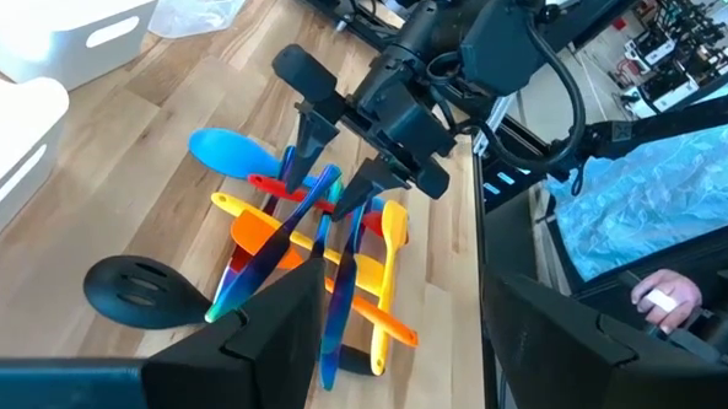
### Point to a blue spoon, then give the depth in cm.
[222, 149], 41.9 cm

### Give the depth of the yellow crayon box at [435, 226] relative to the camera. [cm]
Not in this picture.

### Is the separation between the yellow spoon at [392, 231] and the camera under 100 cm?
Yes.

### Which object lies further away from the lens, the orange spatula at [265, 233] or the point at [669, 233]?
The point at [669, 233].

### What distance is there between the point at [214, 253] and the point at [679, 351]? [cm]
About 35.4 cm.

